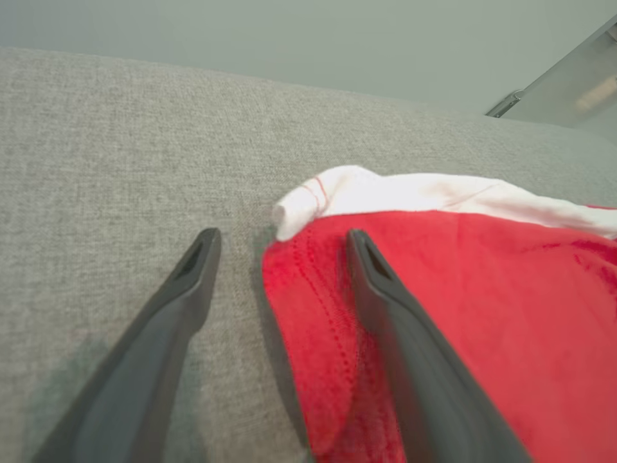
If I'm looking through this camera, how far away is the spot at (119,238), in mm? 85 mm
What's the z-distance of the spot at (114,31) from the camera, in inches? 12.7 in
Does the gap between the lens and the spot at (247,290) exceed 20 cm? nope
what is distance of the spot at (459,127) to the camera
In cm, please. 23.4 cm
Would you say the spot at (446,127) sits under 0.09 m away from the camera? nope
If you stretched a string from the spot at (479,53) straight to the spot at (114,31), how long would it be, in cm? 54.6 cm
